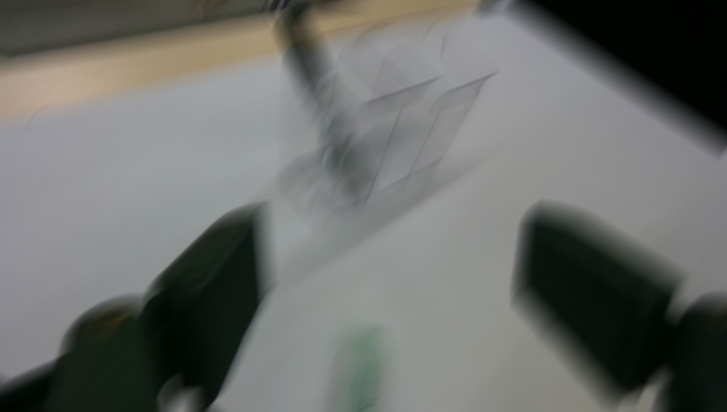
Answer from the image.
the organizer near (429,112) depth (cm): 23.6
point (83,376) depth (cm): 5.0
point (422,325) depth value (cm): 23.5
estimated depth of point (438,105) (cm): 23.7
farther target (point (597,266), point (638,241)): point (638,241)
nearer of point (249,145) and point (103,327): point (103,327)
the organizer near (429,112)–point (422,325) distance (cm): 13.5
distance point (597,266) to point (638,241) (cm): 31.4
